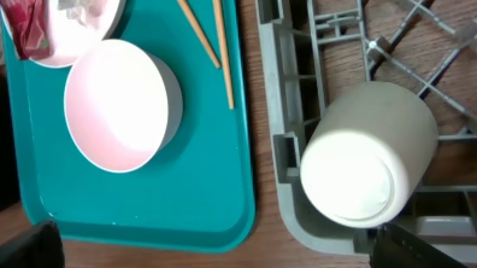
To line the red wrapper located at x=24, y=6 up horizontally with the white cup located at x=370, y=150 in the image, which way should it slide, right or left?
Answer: right
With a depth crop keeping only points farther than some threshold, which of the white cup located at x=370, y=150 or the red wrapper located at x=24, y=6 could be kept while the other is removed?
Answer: the red wrapper
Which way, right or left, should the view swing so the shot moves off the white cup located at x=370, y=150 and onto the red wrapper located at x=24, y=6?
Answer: left
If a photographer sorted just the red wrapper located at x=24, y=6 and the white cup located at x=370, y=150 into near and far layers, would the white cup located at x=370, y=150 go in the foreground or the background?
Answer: the foreground
